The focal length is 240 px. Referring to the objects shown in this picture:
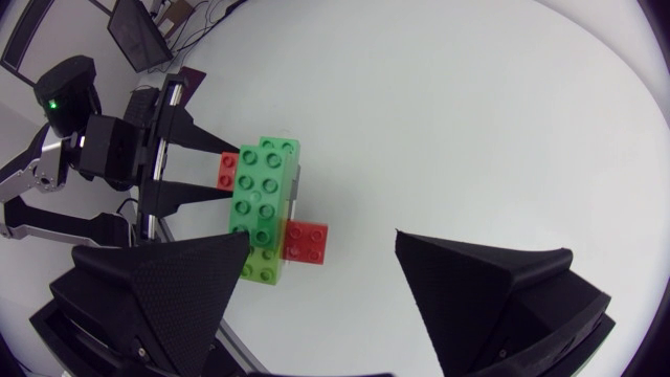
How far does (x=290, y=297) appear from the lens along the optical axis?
290 millimetres

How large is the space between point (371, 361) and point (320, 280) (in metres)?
0.13

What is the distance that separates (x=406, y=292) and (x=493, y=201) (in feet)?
0.48

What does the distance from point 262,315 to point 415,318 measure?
21.2 centimetres

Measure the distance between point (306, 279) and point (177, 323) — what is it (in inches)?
10.08

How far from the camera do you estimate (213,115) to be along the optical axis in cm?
48.4

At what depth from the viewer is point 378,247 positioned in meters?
0.27

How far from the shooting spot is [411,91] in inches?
12.21

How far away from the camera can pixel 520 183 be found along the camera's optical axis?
0.22m

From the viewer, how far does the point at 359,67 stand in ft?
1.18

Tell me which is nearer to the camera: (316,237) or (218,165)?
(316,237)

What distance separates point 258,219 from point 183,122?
110mm

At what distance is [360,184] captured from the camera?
0.30m

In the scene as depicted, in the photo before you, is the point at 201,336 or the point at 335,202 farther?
the point at 335,202

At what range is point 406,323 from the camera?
0.23 metres

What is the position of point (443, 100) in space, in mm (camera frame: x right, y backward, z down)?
(160, -288, -105)

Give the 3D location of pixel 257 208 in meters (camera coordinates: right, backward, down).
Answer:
(-0.041, -0.137, 0.019)

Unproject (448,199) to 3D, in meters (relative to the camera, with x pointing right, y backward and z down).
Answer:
(0.142, -0.251, 0.027)

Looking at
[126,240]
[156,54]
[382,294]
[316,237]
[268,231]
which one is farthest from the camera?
[156,54]

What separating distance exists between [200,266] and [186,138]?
142 millimetres

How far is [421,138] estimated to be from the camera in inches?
11.26

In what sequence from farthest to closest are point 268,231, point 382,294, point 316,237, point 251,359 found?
point 251,359 → point 382,294 → point 316,237 → point 268,231

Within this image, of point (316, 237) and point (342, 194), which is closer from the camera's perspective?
point (316, 237)
